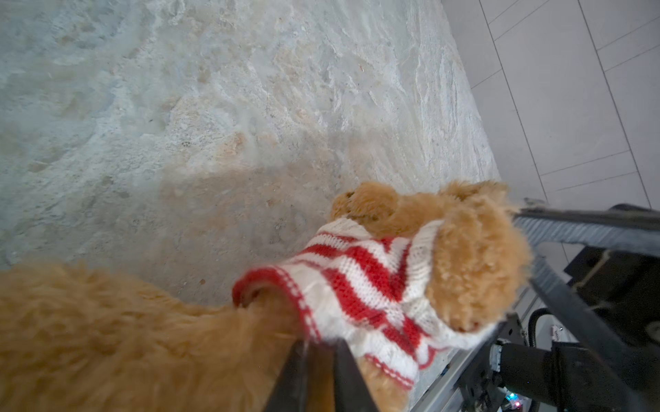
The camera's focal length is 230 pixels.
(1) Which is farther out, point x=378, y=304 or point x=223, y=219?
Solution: Point x=223, y=219.
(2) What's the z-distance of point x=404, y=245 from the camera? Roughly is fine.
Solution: Roughly 4 in.
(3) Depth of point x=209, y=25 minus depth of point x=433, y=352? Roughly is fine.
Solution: Roughly 4 in.
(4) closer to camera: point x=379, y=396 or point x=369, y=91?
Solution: Point x=379, y=396.
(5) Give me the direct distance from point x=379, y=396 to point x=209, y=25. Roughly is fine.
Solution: Roughly 12 in.
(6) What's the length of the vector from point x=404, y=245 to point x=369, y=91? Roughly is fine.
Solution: Roughly 12 in.
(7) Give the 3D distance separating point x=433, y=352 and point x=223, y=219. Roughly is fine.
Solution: Roughly 7 in.
